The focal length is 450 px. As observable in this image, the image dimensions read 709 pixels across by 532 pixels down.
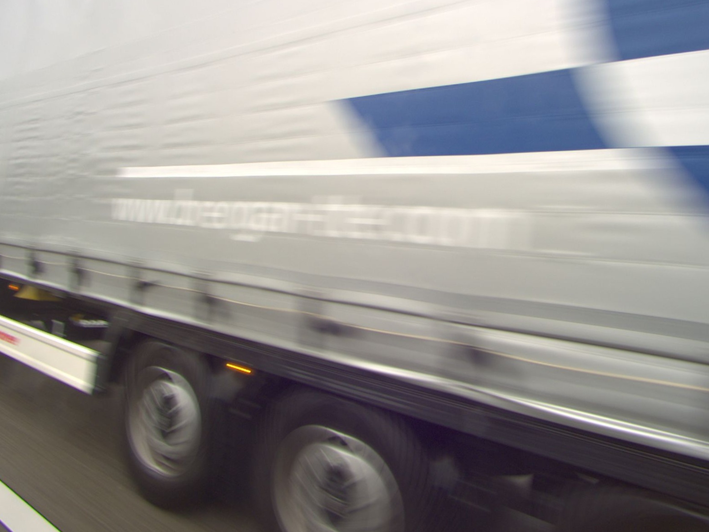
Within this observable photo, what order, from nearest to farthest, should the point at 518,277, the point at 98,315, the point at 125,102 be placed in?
the point at 518,277, the point at 98,315, the point at 125,102

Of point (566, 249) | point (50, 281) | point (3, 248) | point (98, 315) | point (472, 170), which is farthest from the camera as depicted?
point (3, 248)

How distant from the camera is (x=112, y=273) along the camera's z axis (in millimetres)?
2692

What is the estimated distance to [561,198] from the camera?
142 centimetres

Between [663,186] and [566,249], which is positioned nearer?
[663,186]

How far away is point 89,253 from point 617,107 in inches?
127

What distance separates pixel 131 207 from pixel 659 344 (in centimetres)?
286

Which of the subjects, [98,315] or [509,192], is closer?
[509,192]

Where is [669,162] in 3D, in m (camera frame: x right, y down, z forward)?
(0.89, -0.28, 1.22)

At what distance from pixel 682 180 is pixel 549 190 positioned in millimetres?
383

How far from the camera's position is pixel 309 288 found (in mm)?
1984

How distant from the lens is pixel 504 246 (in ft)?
5.10

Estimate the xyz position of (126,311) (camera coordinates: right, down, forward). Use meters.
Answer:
(-1.32, 0.26, 2.69)

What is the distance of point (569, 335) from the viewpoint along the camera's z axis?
1334mm

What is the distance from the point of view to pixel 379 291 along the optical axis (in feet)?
5.56

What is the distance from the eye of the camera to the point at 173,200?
8.97ft

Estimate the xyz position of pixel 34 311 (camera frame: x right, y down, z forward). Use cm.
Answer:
(-233, 32, 344)

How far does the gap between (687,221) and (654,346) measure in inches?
14.4

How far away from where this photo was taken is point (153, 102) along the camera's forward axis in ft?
9.34

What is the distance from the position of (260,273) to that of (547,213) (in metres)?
1.25

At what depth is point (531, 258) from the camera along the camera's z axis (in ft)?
4.89

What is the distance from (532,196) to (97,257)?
263 cm

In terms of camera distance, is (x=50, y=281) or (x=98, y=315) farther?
(x=50, y=281)
